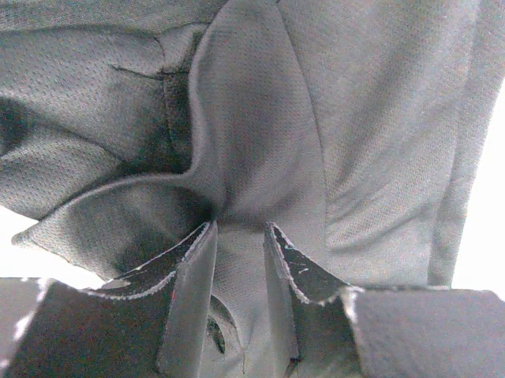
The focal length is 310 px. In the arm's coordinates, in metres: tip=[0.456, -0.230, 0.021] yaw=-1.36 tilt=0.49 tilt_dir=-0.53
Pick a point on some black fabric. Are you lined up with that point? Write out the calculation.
Black fabric: at (163, 117)
Where the gripper would land: (233, 216)
Error right in the image: about -0.027 m
Error up in the image: about 0.053 m
Image right, in the arm's axes = (cos(yaw), sin(yaw)) = (cos(-1.36), sin(-1.36)) = (0.209, -0.978)
Image up, in the arm's axes = (-sin(yaw), cos(yaw)) = (0.978, 0.209)
Move = error right * image right + error up * image up = -0.027 * (0.209, -0.978) + 0.053 * (0.978, 0.209) = (0.046, 0.037) m
New position = tip + move = (0.456, -0.230) + (0.046, 0.037) = (0.502, -0.193) m
Length of the move = sqrt(0.046^2 + 0.037^2) = 0.059 m
Lined up (within 0.02 m)? 0.059 >= 0.02, so no
